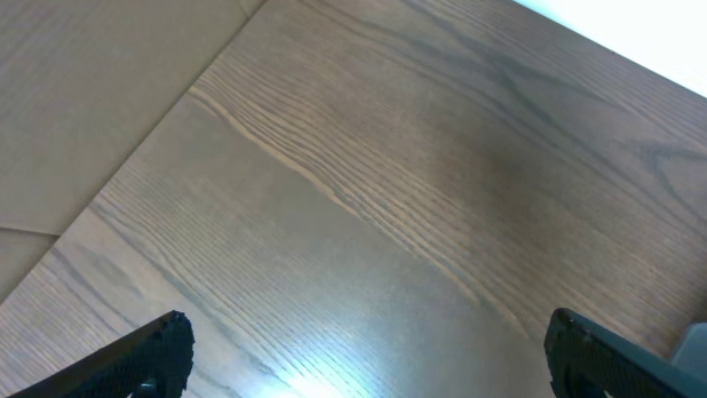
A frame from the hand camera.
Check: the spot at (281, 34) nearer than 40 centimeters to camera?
No

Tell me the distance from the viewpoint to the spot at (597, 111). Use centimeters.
43.5 centimeters, roughly.

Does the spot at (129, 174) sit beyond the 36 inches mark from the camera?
No

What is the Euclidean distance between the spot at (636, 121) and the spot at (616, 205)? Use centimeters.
10.8 centimeters or so.

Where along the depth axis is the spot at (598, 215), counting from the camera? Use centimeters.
The spot at (598, 215) sits about 40.7 centimeters away.

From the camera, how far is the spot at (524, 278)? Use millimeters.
Roughly 400 millimeters.

